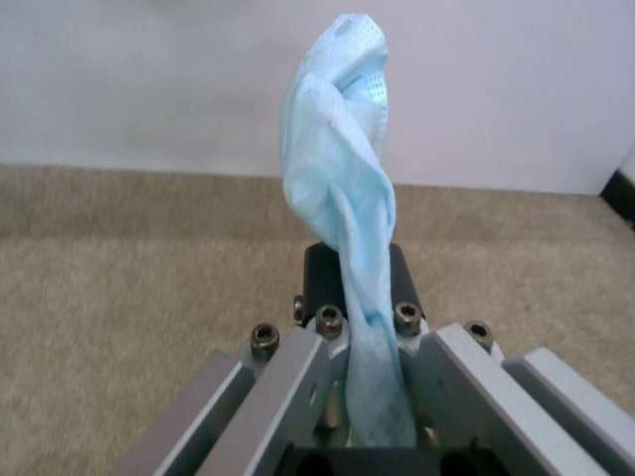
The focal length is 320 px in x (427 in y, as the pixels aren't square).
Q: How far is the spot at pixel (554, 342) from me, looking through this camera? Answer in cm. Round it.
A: 42
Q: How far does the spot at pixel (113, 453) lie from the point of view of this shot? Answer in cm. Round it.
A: 29
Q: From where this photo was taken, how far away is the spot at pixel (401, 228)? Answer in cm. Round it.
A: 49
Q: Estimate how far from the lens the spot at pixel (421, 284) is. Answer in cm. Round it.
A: 43
